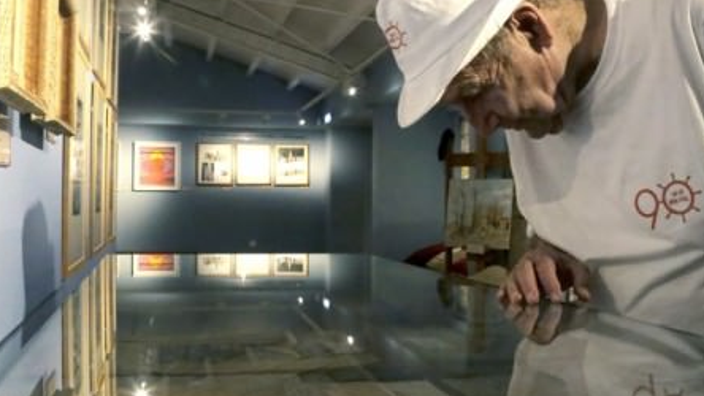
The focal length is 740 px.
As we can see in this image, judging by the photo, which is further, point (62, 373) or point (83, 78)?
point (83, 78)

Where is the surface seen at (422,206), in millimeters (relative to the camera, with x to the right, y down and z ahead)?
(856, 106, 8934)

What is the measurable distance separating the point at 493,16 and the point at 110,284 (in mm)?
1058

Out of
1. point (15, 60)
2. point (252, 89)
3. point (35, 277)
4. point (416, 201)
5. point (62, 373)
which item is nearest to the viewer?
point (62, 373)

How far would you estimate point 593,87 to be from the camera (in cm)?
111

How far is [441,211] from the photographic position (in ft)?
29.4

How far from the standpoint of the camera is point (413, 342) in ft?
3.30

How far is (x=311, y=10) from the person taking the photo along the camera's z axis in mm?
6973

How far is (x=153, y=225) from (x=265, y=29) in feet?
14.6

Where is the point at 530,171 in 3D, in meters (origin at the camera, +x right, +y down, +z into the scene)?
(0.31, -0.05, 1.28)

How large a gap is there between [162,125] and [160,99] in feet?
1.96

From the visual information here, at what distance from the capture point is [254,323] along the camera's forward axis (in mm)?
1169

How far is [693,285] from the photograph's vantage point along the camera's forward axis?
1042 mm

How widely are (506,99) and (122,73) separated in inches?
411

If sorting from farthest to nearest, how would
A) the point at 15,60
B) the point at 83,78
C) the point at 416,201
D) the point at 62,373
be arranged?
the point at 416,201, the point at 83,78, the point at 15,60, the point at 62,373

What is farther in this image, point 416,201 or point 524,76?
point 416,201

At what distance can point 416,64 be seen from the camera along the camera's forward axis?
3.37 ft

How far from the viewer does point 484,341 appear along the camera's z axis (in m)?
1.00

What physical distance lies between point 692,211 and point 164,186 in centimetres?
1094

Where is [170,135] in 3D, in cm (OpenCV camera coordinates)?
(-273, -94, 1148)

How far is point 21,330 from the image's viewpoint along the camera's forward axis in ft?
3.95

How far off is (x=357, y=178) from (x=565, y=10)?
1062cm

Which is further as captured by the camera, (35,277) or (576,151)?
(35,277)
